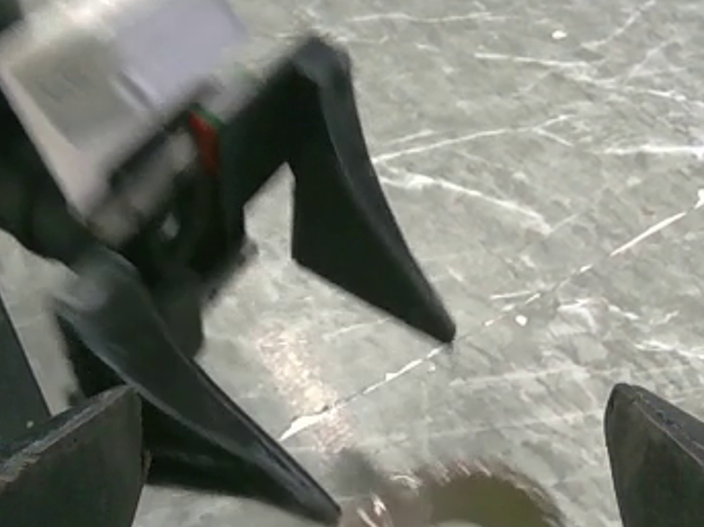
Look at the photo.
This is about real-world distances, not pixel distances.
### how far away is the point at (x=37, y=240) from the point at (x=89, y=238)
Answer in a sentence.
The segment joining the point at (x=89, y=238) and the point at (x=37, y=240) has a length of 6.4 cm.

### Estimate the distance that separates the point at (x=598, y=140) and the point at (x=491, y=343). Answer in a sentence.
The distance of the point at (x=598, y=140) from the point at (x=491, y=343) is about 18.1 cm.

### Work out how far the point at (x=491, y=343) is from the camera's viewpoint. Answer in a sentence.
The camera is separated from the point at (x=491, y=343) by 46.0 cm.

### So how far away from us is the point at (x=89, y=238) in this picture? Answer in a sentence.
The point at (x=89, y=238) lies at roughly 21.8 cm from the camera.

### Who is nearer to the camera, the point at (x=74, y=361) or the point at (x=432, y=66)? Answer in a sentence.
The point at (x=74, y=361) and the point at (x=432, y=66) differ in depth, and the closer of them is the point at (x=74, y=361).

### what is distance of the point at (x=37, y=240) to the camera
Answer in a sentence.
The photo places the point at (x=37, y=240) at a depth of 27.2 cm.

